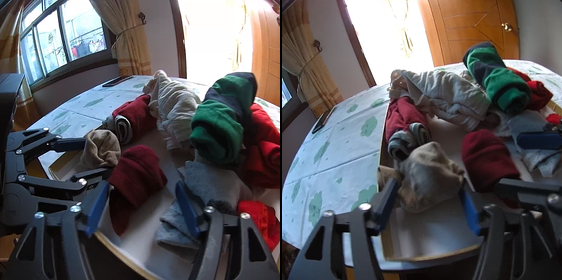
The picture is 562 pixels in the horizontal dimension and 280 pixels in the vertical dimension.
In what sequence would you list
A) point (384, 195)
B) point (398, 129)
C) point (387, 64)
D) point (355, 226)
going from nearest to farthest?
point (355, 226) < point (384, 195) < point (398, 129) < point (387, 64)

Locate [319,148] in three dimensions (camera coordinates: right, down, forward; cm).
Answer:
(-27.5, 1.8, 27.5)

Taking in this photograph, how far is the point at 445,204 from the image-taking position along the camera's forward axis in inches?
4.66

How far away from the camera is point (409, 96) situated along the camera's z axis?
7.36 inches

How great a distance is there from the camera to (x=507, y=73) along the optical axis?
4.38 inches

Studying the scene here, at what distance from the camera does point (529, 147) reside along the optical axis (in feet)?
0.353

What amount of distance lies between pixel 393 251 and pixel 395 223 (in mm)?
32

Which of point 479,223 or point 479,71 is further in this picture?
point 479,71

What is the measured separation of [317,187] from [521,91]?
0.343 meters

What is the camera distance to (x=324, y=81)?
67.9 centimetres

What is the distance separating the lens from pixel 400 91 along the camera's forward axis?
0.649 ft

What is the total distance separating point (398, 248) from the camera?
9.3 centimetres

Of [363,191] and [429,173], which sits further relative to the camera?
[363,191]

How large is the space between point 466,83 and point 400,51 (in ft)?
9.360

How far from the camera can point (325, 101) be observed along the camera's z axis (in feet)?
2.335

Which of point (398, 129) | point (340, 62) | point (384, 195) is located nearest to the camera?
point (384, 195)

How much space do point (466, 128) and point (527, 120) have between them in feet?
0.263

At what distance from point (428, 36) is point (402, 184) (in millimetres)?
1575

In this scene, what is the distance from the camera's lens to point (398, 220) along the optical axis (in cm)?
11.6

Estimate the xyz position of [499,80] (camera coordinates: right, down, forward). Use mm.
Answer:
(82, -66, 114)

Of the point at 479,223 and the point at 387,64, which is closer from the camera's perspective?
the point at 479,223

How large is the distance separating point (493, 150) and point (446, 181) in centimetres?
4.9

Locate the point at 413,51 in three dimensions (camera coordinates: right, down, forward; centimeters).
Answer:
(-20.5, -191.6, 236.5)
